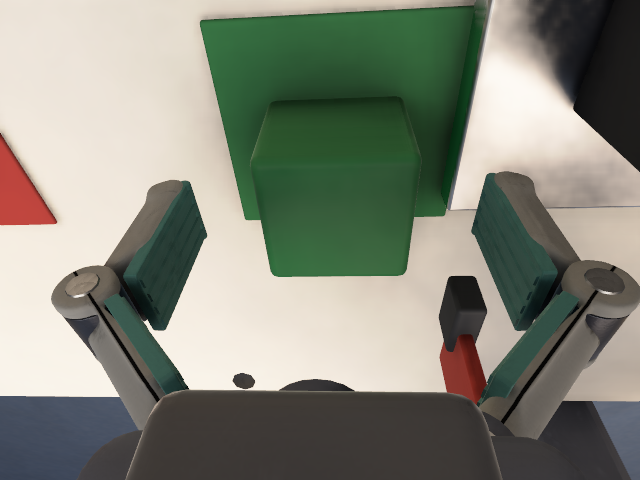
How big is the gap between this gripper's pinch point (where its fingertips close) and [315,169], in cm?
1.4

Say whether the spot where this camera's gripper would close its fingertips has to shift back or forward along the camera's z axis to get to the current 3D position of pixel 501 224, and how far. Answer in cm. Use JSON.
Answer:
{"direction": "back", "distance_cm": 2.3}

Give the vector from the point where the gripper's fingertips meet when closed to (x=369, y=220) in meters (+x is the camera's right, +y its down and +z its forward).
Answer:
(0.013, 0.005, 0.011)

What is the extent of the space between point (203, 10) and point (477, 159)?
0.127m

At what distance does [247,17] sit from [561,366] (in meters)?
0.154

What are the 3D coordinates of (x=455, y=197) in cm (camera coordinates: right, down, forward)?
(6.4, -2.0, 18.3)

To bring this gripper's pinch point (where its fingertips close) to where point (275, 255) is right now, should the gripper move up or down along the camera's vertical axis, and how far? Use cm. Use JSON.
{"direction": "down", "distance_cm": 1.9}

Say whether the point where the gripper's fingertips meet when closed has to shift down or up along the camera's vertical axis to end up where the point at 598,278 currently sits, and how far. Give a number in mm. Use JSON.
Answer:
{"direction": "down", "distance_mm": 21}

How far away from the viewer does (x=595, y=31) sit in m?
0.135

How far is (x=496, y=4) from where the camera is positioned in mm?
131

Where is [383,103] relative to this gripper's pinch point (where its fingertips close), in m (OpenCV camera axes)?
(0.021, -0.044, 0.026)

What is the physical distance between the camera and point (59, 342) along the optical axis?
12.27 inches

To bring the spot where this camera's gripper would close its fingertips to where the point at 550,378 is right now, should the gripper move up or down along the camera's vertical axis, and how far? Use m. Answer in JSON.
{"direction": "down", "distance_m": 0.040}

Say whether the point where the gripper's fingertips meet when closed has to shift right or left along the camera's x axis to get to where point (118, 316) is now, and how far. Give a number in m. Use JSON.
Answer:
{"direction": "left", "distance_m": 0.051}

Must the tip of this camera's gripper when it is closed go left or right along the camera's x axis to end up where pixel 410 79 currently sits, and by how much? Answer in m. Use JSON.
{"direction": "right", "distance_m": 0.032}

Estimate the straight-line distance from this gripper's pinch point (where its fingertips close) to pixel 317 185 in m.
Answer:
0.010

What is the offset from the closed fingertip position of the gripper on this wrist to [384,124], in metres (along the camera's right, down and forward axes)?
(0.019, -0.031, 0.012)

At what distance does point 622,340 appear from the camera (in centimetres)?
28.3

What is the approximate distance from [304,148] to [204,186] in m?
0.089

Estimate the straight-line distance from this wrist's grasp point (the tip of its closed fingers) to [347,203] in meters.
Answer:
0.008
